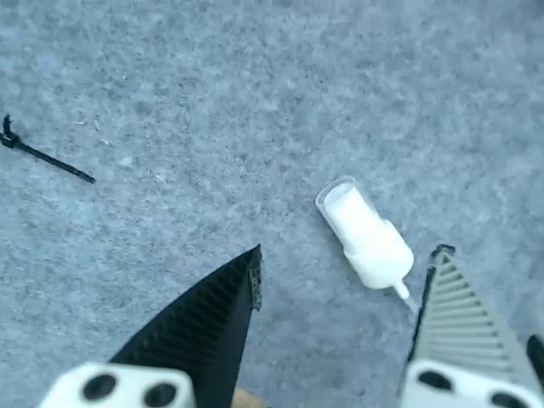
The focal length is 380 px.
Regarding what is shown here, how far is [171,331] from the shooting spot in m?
0.09

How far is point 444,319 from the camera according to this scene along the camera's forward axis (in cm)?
9.2

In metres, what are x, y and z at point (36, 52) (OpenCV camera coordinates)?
(-0.082, -0.053, 0.134)

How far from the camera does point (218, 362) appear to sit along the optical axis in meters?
0.09

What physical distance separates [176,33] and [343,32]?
0.179 feet

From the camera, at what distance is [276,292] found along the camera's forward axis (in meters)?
0.18

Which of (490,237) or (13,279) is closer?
(490,237)

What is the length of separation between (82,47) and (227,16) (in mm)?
52

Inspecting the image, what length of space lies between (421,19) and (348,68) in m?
0.03

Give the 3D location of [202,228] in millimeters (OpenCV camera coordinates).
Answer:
(-29, 10, 163)

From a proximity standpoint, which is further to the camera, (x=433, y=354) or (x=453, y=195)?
(x=453, y=195)

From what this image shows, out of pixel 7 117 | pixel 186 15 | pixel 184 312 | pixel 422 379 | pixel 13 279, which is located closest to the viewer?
pixel 422 379

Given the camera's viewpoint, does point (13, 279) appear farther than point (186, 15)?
Yes

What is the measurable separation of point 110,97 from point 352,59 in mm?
86

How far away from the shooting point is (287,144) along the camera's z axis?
0.14 meters

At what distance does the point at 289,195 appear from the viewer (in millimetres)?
152

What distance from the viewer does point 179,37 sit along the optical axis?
0.13m

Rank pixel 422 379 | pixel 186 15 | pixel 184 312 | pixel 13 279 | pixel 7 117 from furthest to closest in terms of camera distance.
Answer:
pixel 13 279, pixel 7 117, pixel 186 15, pixel 184 312, pixel 422 379

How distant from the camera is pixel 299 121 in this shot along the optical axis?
0.14 metres

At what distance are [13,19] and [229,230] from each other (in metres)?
0.11

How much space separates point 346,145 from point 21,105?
12.2cm

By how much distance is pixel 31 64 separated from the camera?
0.14m

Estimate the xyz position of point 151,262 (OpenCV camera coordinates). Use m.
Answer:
(-0.054, 0.027, 0.174)
